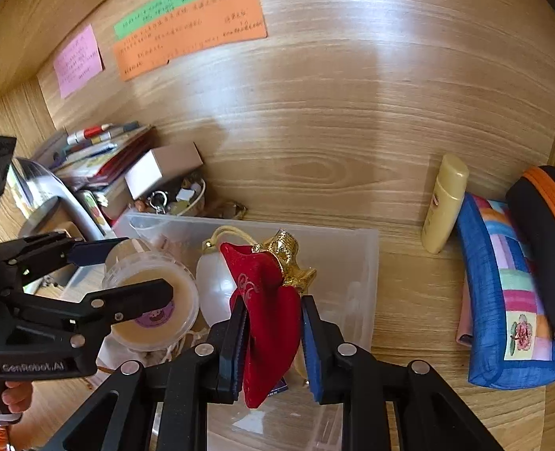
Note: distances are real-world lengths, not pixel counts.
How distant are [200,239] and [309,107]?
16.6cm

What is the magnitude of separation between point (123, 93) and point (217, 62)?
0.520 feet

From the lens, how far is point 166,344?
0.453ft

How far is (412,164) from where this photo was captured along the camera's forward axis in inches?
8.82

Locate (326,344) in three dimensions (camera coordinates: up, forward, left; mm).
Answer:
(-43, 80, -18)

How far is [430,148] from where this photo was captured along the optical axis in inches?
8.08

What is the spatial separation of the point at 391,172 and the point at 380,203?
0.043 meters

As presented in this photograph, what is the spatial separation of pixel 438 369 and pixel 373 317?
11.0 centimetres

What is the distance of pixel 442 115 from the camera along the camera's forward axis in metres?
0.179

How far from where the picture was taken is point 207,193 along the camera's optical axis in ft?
1.088

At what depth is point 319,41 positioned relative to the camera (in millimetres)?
174

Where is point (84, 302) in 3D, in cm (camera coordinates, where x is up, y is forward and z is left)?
(-3.6, 8.9, 9.6)

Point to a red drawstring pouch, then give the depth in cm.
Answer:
[268,313], 9.9 cm

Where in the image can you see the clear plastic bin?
(366, 257)

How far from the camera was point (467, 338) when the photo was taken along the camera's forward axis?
14.3 cm

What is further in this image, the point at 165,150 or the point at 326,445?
the point at 165,150

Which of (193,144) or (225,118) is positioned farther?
(193,144)

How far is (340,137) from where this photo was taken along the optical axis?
0.234m

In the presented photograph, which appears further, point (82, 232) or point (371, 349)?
point (82, 232)
